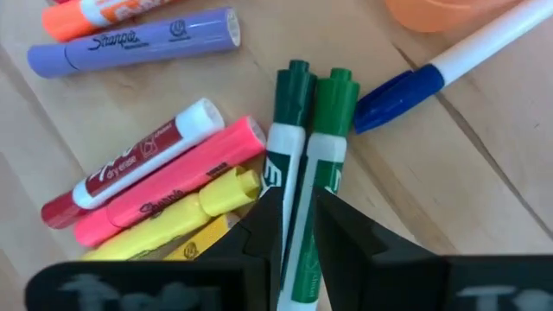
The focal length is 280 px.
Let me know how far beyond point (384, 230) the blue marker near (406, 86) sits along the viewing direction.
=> ~1.7 inches
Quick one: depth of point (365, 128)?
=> ~4.8 inches
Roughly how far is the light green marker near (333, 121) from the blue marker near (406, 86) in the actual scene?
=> ~1.3 inches
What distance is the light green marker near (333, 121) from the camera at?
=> ~4.7 inches
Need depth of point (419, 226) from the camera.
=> ~5.0 inches
